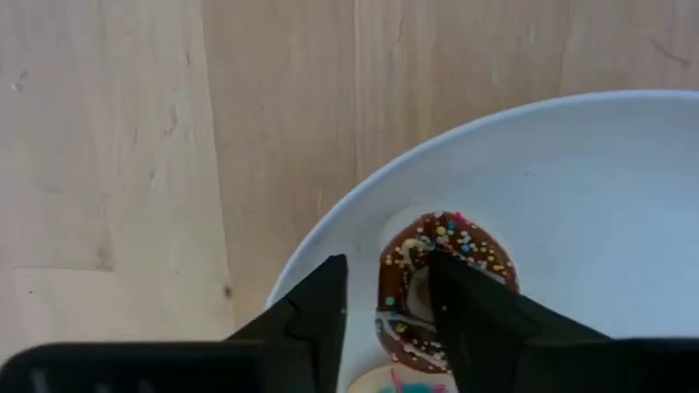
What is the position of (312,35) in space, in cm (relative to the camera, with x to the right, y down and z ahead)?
(-1.2, -4.9, 10.6)

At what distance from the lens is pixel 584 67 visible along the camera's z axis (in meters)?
0.099

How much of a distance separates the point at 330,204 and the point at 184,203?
0.054m

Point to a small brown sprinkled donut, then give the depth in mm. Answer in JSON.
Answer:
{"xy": [395, 286], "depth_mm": 102}

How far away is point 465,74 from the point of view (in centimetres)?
10.3

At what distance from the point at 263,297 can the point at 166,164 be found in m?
0.059

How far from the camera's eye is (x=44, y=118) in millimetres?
124

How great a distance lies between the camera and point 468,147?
9.7cm

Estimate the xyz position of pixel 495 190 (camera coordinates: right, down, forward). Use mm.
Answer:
(41, -3, 101)

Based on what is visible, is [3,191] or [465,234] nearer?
[465,234]

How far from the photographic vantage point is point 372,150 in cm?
11.2

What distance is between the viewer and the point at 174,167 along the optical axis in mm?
123

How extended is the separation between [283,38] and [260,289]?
0.087 metres

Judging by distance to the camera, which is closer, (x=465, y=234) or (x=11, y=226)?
(x=465, y=234)

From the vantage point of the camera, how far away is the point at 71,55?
4.60 inches

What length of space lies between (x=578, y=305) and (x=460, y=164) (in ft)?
0.196

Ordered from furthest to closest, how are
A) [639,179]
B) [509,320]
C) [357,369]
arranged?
[357,369] > [639,179] > [509,320]

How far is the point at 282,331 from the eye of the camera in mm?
60
